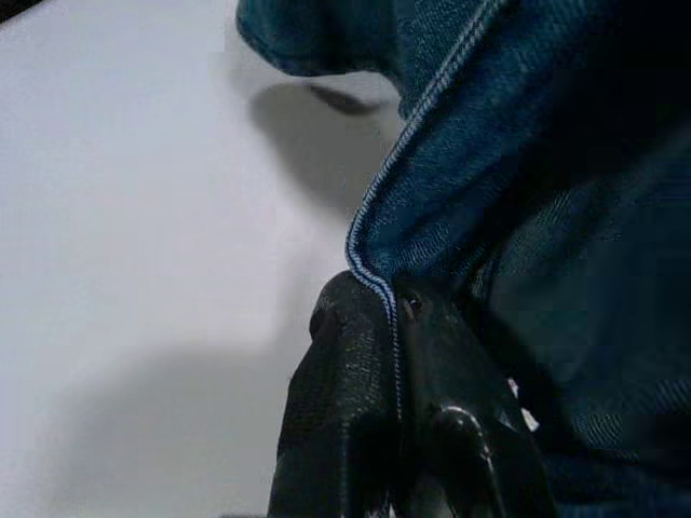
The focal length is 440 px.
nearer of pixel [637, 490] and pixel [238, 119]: pixel [637, 490]
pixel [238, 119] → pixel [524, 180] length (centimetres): 17
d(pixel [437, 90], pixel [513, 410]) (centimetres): 5
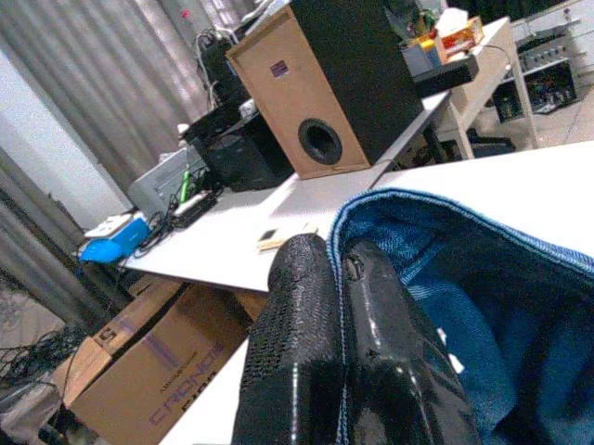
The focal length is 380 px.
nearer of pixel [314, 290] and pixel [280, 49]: pixel [314, 290]
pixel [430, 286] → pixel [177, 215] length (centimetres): 109
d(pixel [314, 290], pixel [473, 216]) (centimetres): 4
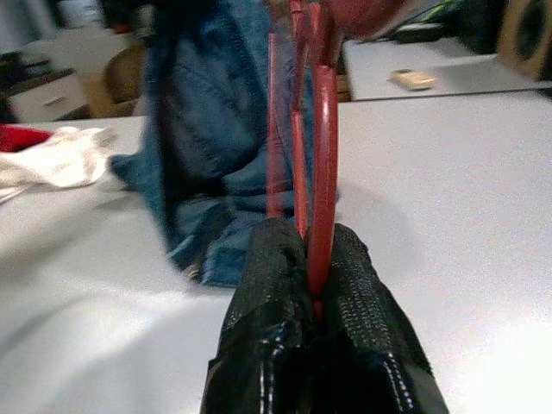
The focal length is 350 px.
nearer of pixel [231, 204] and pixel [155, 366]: pixel [155, 366]
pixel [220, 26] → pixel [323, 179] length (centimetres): 33
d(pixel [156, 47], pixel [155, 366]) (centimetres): 27
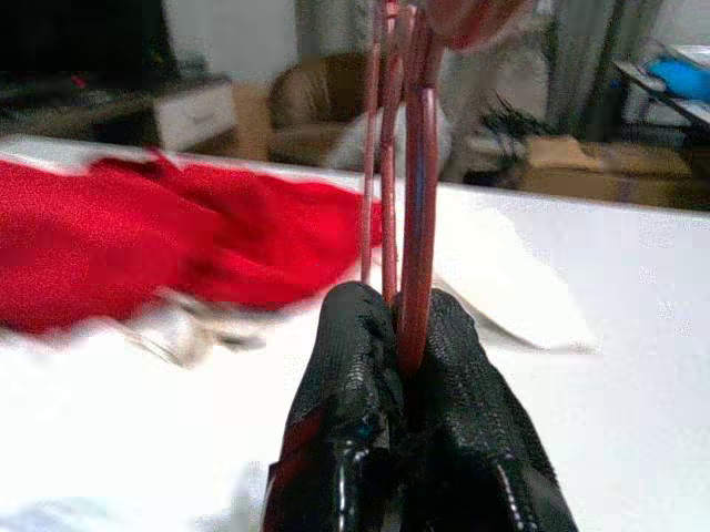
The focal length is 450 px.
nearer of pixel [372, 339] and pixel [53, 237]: pixel [372, 339]
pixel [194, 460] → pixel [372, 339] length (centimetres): 14
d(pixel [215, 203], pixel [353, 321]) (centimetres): 26
